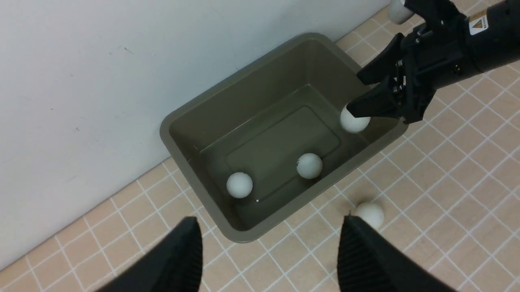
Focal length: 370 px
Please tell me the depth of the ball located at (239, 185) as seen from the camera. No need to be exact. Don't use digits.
twenty-one inches

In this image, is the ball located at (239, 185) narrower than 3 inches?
yes

